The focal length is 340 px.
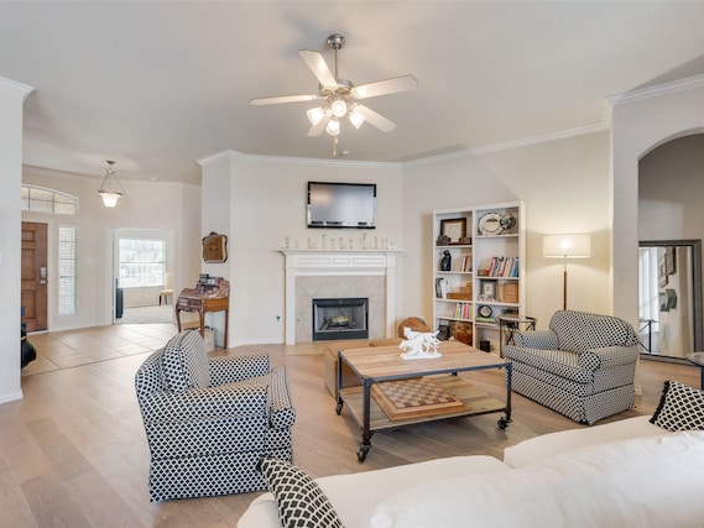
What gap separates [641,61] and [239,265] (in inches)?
192

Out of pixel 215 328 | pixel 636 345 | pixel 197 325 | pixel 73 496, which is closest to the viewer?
pixel 73 496

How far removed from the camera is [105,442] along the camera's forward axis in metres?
2.41

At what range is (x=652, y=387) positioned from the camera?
3.37 metres

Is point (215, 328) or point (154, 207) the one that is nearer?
point (215, 328)

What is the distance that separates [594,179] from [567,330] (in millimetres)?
1895

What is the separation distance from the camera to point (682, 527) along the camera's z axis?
91cm

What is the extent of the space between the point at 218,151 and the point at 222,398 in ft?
13.4

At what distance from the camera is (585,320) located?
10.5 ft

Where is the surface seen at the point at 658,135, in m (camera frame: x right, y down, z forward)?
(2.81, -1.18, 3.09)

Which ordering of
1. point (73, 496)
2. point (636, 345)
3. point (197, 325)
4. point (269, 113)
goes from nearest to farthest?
point (73, 496) < point (636, 345) < point (269, 113) < point (197, 325)

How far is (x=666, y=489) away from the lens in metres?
0.91

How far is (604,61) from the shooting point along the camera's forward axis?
2.67 meters

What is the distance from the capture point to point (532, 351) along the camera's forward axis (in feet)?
10.3

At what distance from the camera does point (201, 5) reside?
2123 mm

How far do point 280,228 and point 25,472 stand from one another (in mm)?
3769

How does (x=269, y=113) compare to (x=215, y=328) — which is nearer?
(x=269, y=113)

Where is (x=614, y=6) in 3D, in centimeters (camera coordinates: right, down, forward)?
(163, -160, 210)

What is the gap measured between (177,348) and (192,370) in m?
0.16

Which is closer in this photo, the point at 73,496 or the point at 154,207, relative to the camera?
the point at 73,496

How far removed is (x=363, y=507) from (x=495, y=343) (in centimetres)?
401

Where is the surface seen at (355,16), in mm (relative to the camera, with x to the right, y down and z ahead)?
(25, -1579, 2191)

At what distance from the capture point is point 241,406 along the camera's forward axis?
184 centimetres
